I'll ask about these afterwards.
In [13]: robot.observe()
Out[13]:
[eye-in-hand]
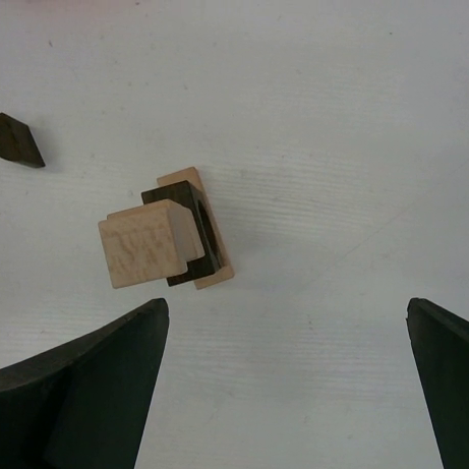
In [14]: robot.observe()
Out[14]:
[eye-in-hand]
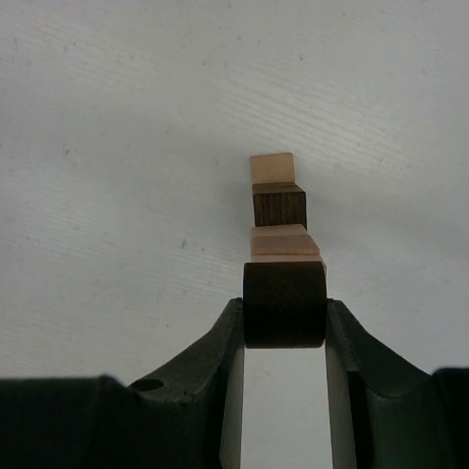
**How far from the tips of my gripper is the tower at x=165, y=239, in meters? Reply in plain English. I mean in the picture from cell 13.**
It measures 0.059 metres.

